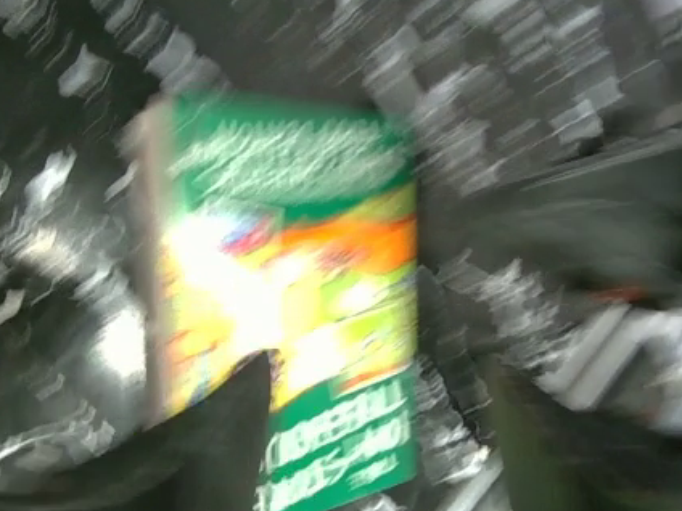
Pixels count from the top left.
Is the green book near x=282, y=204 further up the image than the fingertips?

Yes.

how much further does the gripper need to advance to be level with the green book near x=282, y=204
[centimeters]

Around 12.8 cm to go.

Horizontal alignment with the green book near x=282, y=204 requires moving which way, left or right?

Left!

